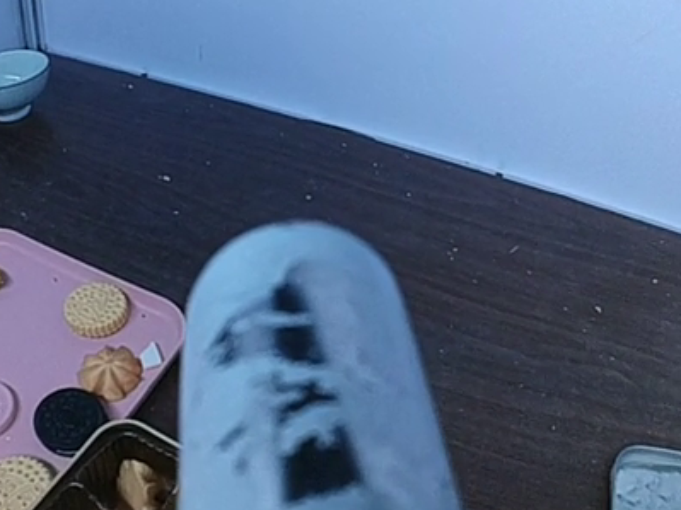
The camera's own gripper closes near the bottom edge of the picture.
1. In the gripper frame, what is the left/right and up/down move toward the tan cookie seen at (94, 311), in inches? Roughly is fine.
In the gripper frame, pointing the fingers straight at the tan cookie seen at (94, 311) calls for a shift of 6 inches to the left and 6 inches down.
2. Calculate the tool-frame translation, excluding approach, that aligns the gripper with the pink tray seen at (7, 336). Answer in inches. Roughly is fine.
Aligning the claw with the pink tray seen at (7, 336) in the end effector's frame takes 9 inches to the left and 6 inches down.
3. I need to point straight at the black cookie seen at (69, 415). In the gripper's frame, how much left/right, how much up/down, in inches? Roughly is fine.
Move 6 inches to the left and 7 inches down.
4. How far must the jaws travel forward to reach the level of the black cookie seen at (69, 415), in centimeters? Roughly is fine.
17 centimeters ahead.
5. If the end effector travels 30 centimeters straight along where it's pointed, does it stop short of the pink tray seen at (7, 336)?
No.
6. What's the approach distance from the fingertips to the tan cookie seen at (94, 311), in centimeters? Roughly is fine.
Estimated 25 centimeters.
